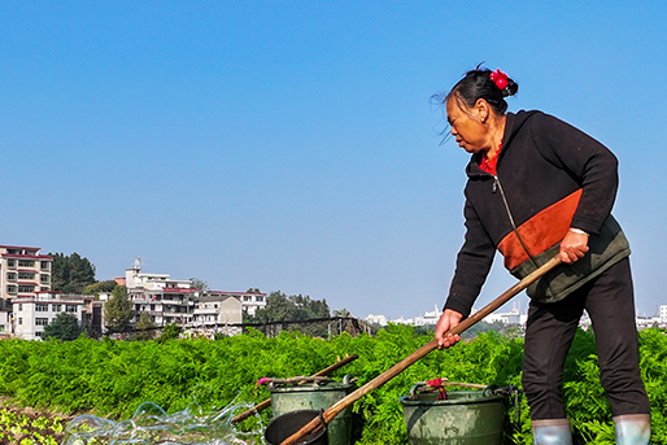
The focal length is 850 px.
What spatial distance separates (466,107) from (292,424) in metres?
2.10

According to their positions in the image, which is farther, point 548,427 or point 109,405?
point 109,405

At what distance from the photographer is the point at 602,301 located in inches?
155

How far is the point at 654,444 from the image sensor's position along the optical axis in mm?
4056

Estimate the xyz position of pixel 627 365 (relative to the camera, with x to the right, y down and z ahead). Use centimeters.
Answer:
(135, 65, 384)

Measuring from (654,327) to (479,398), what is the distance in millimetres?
1697

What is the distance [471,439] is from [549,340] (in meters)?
0.71

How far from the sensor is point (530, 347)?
4.24 metres

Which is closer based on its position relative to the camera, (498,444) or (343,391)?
(498,444)

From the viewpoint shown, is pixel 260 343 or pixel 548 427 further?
pixel 260 343

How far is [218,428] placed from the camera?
540 centimetres

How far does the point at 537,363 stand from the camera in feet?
13.6

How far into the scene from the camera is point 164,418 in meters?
5.38

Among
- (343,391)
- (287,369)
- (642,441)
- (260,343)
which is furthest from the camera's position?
(260,343)

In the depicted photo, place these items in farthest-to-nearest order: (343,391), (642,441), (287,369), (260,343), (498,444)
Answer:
(260,343), (287,369), (343,391), (498,444), (642,441)

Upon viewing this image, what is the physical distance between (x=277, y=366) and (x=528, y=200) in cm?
306

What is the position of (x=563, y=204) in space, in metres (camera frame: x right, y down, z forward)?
(1.08, -0.08, 3.97)

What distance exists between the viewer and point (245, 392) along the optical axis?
675 centimetres

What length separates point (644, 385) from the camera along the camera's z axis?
400 centimetres

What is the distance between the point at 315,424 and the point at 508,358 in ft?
4.55

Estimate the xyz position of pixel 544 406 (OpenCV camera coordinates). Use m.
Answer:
(1.05, 0.91, 4.15)

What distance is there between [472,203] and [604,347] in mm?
1006

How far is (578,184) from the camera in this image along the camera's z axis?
400 cm
